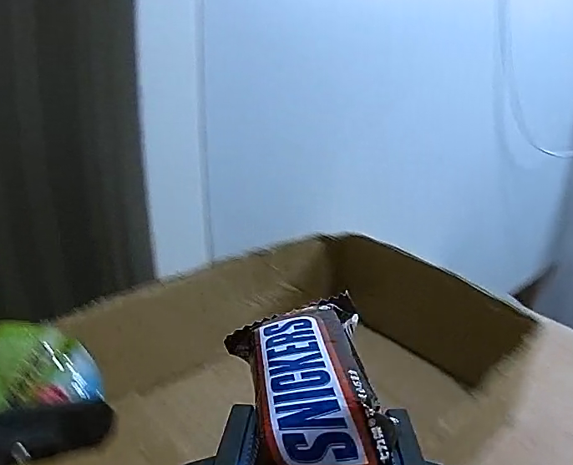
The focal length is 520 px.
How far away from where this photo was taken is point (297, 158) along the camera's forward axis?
1.132 feet

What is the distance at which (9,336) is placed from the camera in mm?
154

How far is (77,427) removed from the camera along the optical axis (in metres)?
0.144

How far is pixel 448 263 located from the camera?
0.524 metres

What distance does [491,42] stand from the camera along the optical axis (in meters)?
0.447

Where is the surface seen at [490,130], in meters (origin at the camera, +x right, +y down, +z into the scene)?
(0.206, -0.108, 0.493)

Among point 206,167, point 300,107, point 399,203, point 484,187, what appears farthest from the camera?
point 484,187

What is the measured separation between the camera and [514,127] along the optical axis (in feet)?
1.720

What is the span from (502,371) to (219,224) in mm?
187

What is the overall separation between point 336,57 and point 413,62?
0.086m

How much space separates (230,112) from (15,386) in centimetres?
20.3

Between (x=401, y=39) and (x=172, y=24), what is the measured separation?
19.4 centimetres

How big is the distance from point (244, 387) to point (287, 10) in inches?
9.07

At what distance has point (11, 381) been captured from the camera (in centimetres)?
14.2

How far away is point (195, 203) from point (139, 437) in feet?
0.443

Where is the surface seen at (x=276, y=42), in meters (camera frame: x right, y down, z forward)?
(-0.007, -0.117, 0.302)

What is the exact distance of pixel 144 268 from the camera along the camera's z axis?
0.971 feet

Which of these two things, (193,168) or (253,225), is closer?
(193,168)

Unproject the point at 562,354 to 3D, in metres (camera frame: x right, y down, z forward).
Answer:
(0.193, 0.081, 0.317)

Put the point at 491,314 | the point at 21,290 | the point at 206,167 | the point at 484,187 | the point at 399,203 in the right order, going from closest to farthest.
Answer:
the point at 491,314, the point at 206,167, the point at 21,290, the point at 399,203, the point at 484,187

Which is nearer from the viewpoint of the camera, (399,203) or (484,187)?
(399,203)

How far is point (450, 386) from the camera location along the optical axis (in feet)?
0.944

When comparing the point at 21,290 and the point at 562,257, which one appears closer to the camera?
the point at 21,290
